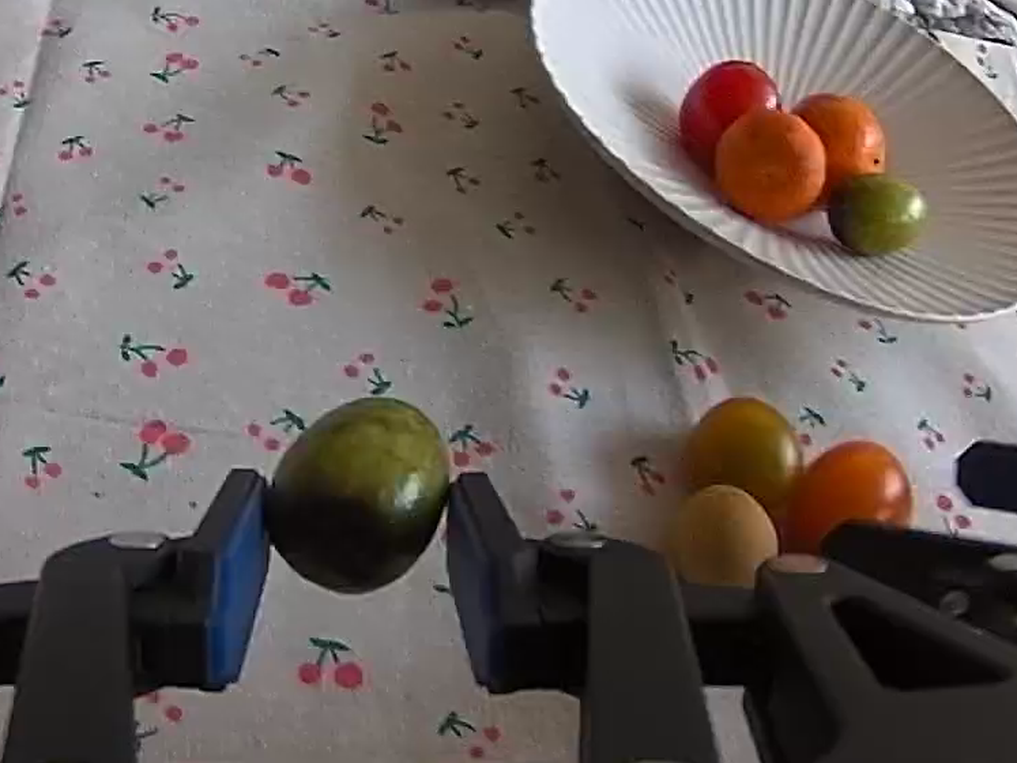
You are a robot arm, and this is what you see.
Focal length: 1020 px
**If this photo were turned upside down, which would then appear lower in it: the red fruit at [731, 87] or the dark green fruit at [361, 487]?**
the red fruit

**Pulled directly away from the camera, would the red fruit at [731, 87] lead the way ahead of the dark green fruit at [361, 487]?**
yes

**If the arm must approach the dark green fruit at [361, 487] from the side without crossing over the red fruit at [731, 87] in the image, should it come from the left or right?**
left

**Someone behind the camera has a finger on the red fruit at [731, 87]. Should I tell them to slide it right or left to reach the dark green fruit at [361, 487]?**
left

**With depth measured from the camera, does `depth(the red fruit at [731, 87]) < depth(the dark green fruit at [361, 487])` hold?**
no

